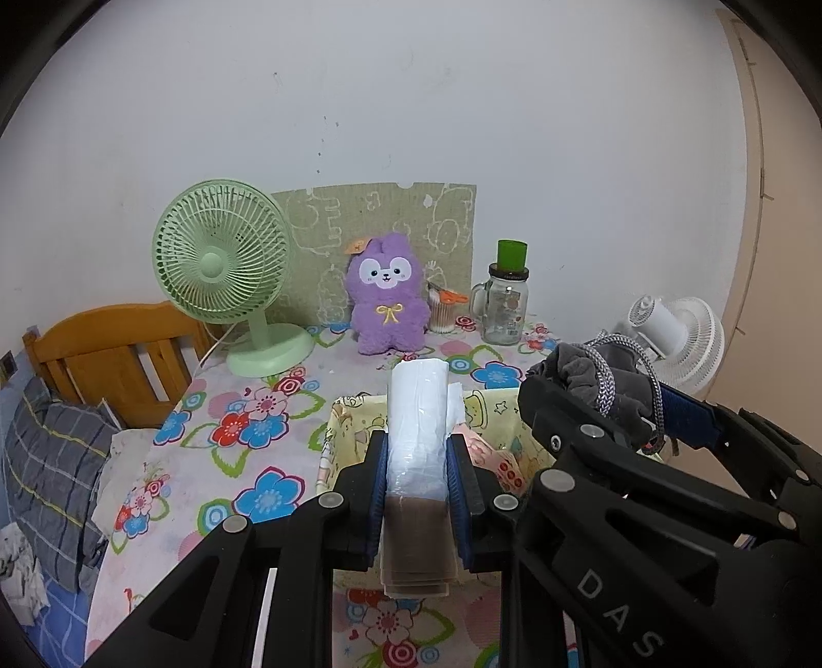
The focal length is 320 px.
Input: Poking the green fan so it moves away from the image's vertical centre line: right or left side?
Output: right
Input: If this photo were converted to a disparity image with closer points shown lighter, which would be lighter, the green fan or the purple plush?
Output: the green fan
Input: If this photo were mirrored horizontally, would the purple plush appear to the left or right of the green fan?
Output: left
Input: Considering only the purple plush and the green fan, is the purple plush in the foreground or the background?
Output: the background
